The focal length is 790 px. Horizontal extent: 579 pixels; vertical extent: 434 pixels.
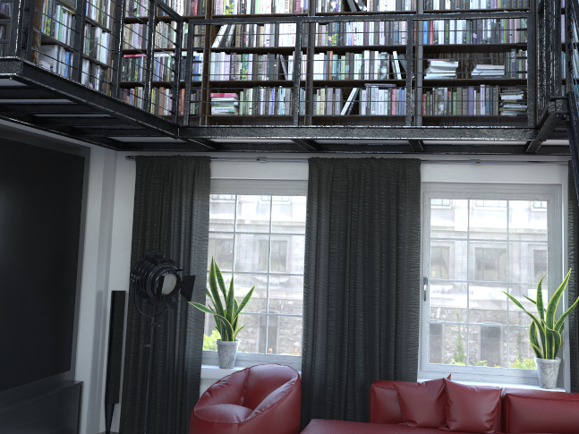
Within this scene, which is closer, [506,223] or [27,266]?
[27,266]

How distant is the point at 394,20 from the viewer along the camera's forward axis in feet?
18.6

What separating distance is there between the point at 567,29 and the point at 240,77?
3051mm

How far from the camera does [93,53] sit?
6.03 m

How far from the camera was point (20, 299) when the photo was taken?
595 cm

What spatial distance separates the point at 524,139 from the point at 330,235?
6.05 feet

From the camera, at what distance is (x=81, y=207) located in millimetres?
6778

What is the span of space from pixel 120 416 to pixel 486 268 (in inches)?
131

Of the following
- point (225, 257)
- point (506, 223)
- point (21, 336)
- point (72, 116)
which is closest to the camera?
point (72, 116)

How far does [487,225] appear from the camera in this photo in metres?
6.53

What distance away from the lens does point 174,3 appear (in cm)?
678

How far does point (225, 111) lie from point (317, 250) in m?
1.39

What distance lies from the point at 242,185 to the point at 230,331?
1.25 m

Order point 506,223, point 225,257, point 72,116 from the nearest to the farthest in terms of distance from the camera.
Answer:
point 72,116
point 506,223
point 225,257

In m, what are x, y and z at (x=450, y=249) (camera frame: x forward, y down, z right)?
(6.59, 0.27, 1.34)

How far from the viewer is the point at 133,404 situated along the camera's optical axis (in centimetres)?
690

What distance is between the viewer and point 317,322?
21.4 feet

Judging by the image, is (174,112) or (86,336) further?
(86,336)

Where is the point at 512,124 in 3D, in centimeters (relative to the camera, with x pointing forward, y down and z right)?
(636, -75, 182)

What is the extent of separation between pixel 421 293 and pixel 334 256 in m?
0.80

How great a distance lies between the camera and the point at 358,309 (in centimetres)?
647

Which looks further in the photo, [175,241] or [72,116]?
[175,241]

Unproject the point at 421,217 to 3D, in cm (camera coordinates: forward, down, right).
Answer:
(663, 1, 111)
